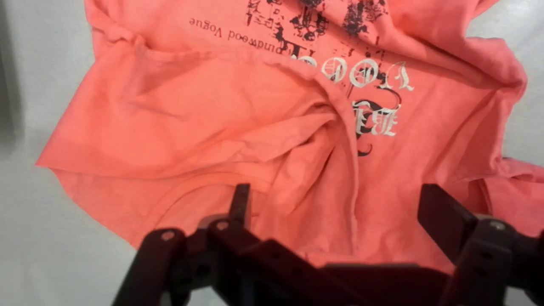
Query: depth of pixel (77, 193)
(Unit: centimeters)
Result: 31.9 cm
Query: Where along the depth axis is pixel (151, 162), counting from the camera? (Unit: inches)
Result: 11.7 in
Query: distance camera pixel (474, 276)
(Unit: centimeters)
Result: 8.2 cm
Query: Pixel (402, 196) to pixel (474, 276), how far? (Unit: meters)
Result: 0.231 m
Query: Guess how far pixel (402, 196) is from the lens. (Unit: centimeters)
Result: 30.1 cm
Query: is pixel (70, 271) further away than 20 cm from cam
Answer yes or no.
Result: yes
